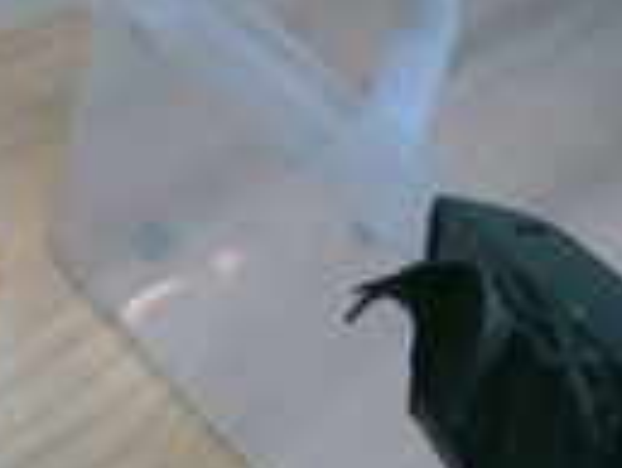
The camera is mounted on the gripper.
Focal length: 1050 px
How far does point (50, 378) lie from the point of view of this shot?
It's 24.2 cm away.
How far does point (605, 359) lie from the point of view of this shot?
It's 8.7 cm away.
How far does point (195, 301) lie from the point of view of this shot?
It's 25.7 cm away.
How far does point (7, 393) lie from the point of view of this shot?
It's 23.6 cm away.
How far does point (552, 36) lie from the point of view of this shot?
It's 40.3 cm away.
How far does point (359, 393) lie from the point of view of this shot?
It's 26.8 cm away.
